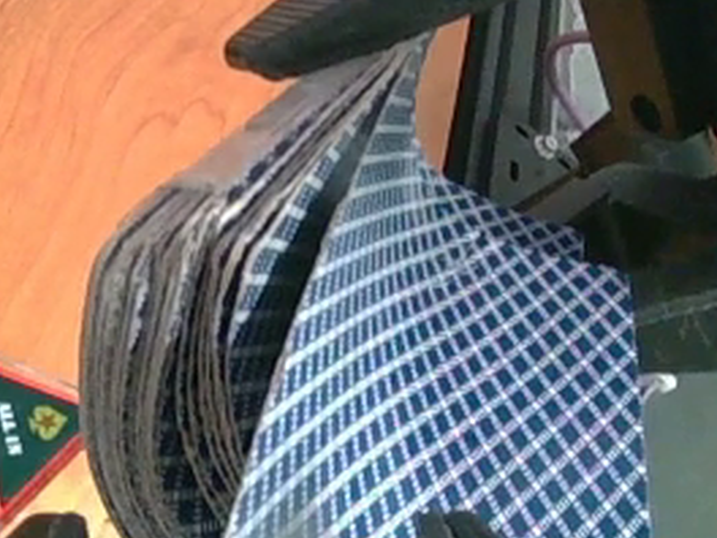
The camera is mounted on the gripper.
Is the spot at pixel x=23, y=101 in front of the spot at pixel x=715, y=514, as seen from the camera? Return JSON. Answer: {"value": true}
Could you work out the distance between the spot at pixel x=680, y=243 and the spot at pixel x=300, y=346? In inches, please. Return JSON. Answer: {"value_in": 4}
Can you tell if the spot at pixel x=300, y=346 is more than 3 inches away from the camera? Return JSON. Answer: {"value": true}
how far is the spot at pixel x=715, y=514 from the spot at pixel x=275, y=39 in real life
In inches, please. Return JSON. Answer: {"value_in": 21}
